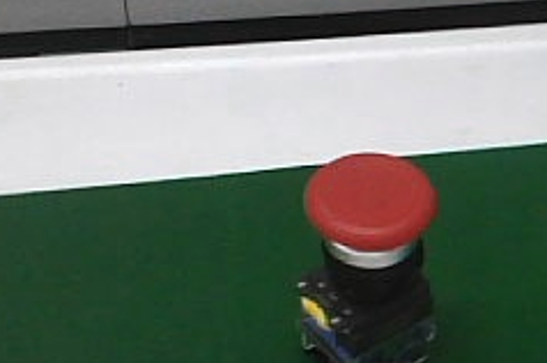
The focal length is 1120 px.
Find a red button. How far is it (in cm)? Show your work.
Location: (368, 201)
Opposite edges: (306, 202), (435, 202)
Span in pixels = 435 − 306 = 129 px
True span ≈ 3.7 cm
Depth = focal length × true span / span in pixels = 1120 × 3.7 / 129 = 32.1 cm
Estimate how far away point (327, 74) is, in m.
0.583
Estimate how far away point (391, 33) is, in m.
0.612
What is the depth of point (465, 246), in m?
0.414
